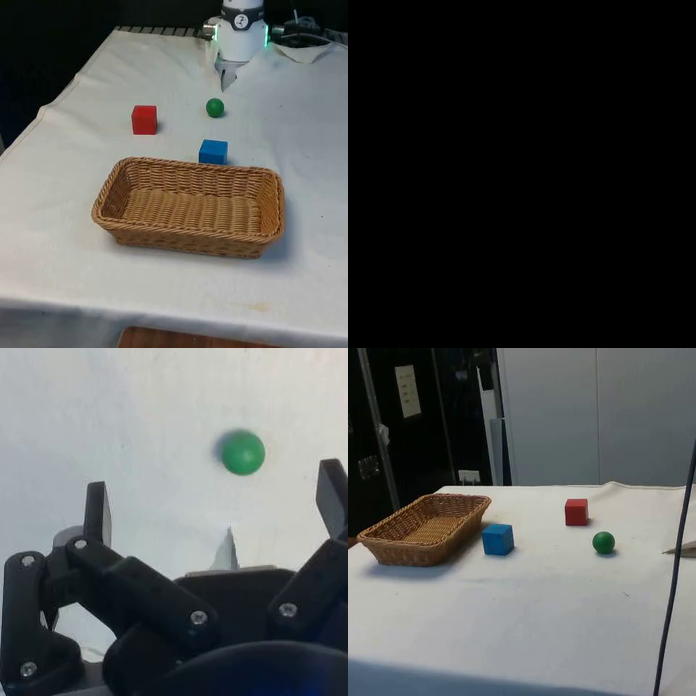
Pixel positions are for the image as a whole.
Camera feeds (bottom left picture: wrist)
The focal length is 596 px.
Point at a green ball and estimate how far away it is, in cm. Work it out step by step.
Location: (242, 451)
Opposite edges: (243, 430), (243, 475)
Apparent size = 475 − 430 = 45 px
Physical size ≈ 4.3 cm
Distance = focal length × physical size / apparent size = 596 × 4.3 / 45 = 57.0 cm
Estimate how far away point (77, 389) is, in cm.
57.4
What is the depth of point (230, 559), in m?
0.73
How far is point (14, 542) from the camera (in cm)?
72.1
